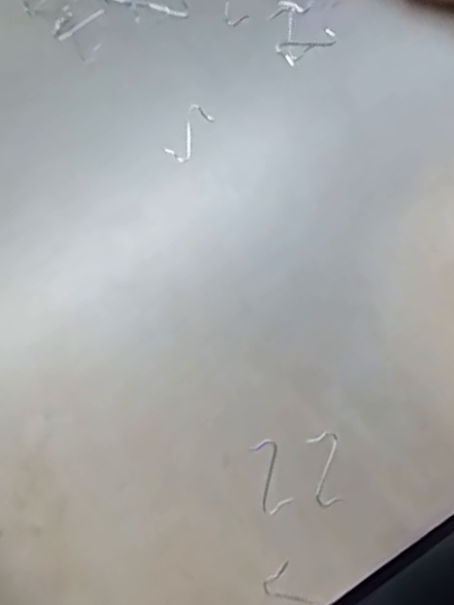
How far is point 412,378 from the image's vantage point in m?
0.355

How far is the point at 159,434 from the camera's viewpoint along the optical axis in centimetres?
35.6

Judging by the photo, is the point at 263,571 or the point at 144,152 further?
the point at 144,152

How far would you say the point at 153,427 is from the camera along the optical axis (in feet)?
1.171

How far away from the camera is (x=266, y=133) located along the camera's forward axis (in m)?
0.382

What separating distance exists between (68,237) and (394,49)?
0.717 feet

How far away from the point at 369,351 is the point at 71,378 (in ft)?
0.532

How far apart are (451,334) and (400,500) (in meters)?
0.090

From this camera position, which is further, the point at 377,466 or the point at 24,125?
the point at 24,125

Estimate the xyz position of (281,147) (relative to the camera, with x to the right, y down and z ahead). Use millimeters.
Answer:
(32, -91, 380)

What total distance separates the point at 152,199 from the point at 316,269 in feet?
0.335

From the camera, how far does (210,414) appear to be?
0.356m

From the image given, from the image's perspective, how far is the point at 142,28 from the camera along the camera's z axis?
397mm

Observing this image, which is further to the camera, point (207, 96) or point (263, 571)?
point (207, 96)

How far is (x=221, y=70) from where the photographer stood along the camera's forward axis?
38.9cm

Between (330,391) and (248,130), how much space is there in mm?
157

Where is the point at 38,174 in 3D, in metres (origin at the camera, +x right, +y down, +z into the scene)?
(-0.111, -0.075, 0.384)

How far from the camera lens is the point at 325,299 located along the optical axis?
368mm

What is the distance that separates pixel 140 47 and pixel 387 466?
0.280m

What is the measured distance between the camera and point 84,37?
399 millimetres

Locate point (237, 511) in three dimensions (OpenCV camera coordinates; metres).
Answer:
(0.005, 0.105, 0.346)
